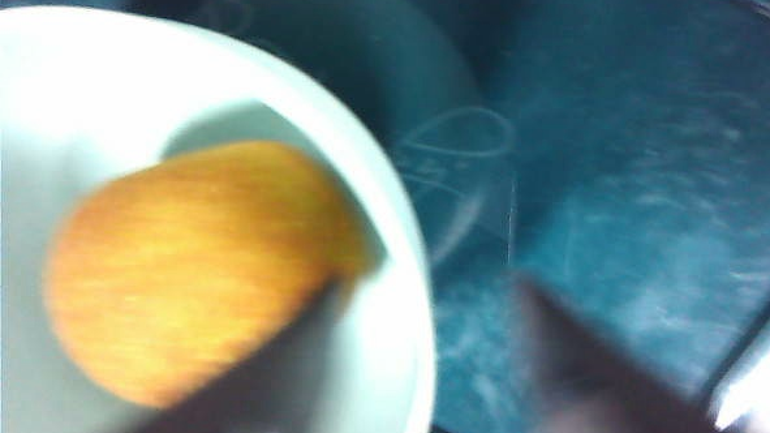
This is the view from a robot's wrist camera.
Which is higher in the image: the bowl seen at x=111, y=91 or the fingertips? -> the bowl seen at x=111, y=91
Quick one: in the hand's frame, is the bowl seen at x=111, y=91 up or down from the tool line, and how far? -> up by 1.5 in
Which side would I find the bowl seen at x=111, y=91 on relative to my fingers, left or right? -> left
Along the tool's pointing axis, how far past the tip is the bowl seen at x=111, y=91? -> 0.7 in
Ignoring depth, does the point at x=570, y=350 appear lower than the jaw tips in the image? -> yes
